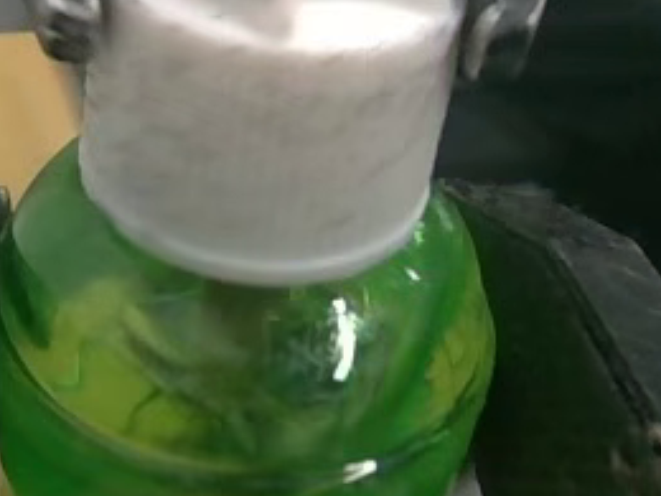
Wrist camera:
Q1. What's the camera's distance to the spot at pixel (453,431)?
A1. ~7.6 cm.

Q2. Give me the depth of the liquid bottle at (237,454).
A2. ~6.8 cm.

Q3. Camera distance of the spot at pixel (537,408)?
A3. ~7.7 cm.

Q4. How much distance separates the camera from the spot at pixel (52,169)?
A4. ~7.5 cm.

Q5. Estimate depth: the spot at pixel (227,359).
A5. ~6.8 cm.

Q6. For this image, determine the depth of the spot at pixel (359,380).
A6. ~7.1 cm.

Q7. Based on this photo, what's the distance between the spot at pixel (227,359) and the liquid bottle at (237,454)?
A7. ~0.6 cm.

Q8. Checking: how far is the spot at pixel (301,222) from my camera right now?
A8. ~6.4 cm.

